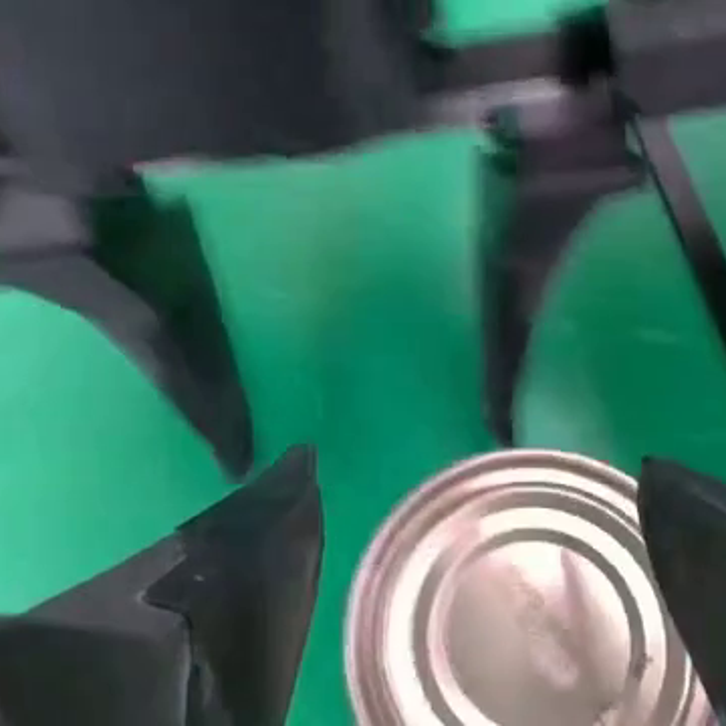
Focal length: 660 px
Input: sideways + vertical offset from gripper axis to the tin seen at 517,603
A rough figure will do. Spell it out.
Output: Right zero inches and down two inches
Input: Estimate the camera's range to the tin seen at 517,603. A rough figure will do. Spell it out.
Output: Six inches
